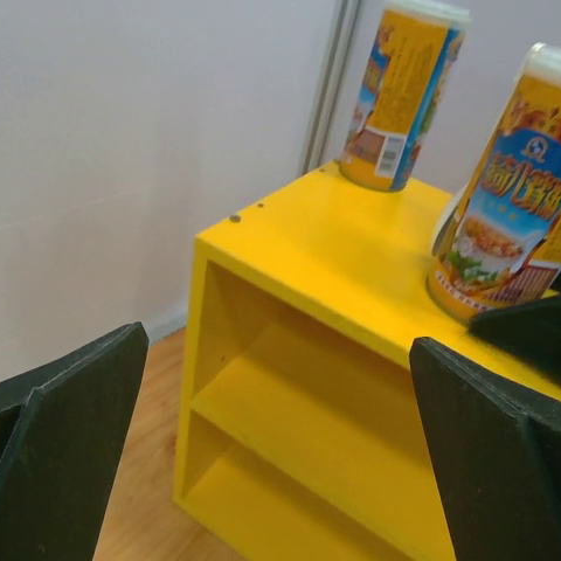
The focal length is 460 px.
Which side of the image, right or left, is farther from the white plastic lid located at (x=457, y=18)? left
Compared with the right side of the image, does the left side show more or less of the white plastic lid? less
